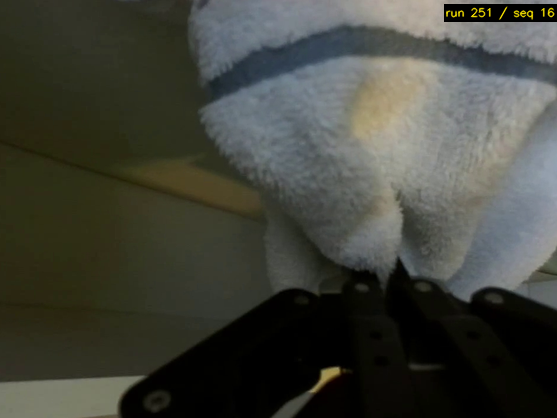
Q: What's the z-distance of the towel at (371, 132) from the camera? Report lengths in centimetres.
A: 12.7 centimeters
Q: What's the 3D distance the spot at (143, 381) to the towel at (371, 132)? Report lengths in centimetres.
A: 8.8 centimeters
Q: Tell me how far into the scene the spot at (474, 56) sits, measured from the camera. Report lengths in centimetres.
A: 12.5 centimeters
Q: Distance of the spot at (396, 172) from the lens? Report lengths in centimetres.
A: 13.3 centimeters
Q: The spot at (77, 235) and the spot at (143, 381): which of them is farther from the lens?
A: the spot at (77, 235)
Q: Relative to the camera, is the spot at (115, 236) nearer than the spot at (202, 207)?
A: yes
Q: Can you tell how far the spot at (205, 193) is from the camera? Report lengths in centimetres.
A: 55.5 centimeters
